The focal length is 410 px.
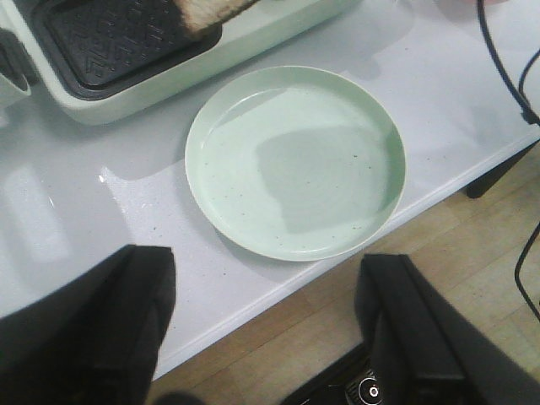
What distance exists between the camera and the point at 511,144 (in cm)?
38.2

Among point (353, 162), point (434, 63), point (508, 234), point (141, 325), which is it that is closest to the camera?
point (141, 325)

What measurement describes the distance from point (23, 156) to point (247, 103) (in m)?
0.199

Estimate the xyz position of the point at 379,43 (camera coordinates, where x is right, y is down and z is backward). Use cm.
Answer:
(11.2, -14.5, -42.9)

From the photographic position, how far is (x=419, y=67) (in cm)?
41.7

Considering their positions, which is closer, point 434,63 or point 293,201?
point 293,201

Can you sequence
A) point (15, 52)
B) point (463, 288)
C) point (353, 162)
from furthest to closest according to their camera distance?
point (463, 288) → point (353, 162) → point (15, 52)

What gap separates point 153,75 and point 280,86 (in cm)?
11.9

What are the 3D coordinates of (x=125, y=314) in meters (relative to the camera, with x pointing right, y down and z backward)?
(-0.029, 0.026, -0.084)

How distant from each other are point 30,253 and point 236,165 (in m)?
0.175

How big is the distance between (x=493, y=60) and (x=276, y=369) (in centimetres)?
84.9

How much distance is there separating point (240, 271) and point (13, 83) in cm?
19.9

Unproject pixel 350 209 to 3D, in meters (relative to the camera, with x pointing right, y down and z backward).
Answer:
(0.066, 0.021, -0.342)

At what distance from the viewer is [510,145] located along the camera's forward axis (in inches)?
15.00

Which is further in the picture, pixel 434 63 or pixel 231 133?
pixel 434 63

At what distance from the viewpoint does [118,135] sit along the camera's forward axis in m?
0.370

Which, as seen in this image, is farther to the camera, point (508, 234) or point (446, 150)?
point (508, 234)

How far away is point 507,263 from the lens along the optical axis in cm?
117.3

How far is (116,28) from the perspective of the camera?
13.80 inches

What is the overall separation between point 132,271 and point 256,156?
0.880 feet

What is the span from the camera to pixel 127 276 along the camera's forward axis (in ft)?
0.312

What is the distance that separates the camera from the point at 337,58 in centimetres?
41.8

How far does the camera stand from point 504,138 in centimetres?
38.4
